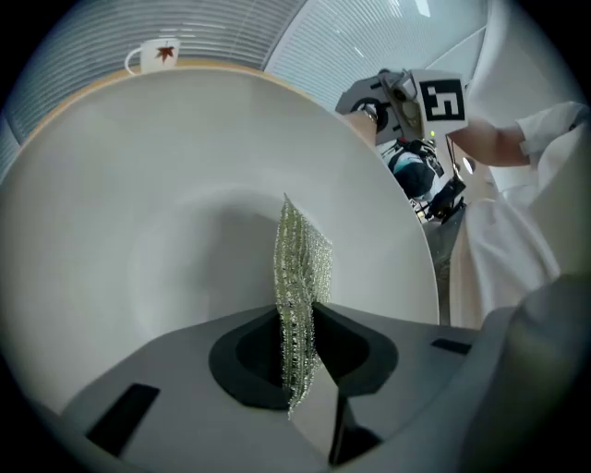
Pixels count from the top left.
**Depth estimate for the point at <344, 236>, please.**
It's roughly 15 cm from the lens.

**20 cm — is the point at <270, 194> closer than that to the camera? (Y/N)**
Y

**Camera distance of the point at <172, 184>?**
About 8 cm from the camera.

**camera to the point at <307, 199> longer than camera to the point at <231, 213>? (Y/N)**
Y

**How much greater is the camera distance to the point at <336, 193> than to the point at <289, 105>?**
Roughly 5 cm farther from the camera.

